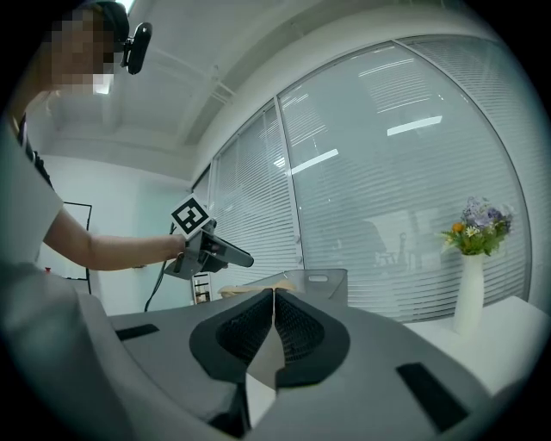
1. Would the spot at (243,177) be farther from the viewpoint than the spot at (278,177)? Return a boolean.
true
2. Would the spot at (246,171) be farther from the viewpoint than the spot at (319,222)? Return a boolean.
true
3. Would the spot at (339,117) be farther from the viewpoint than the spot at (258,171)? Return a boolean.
false
